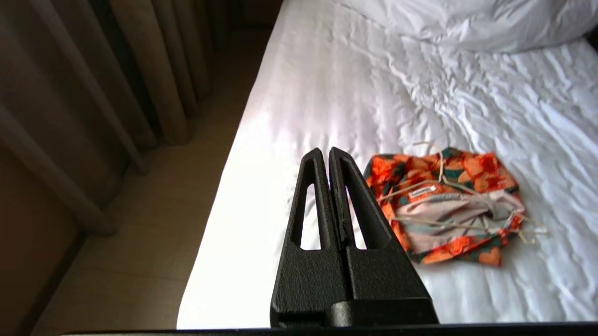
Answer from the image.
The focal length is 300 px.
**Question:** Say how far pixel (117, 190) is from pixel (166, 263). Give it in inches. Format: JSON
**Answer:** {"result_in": 17.3}

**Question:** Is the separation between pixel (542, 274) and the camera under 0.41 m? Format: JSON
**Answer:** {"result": false}

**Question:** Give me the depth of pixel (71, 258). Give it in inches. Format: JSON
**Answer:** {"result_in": 43.5}

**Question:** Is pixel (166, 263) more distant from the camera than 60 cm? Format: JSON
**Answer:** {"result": true}

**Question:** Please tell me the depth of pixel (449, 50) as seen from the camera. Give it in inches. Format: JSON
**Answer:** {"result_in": 40.8}

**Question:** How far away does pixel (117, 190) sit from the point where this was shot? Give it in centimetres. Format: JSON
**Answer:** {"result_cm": 130.4}

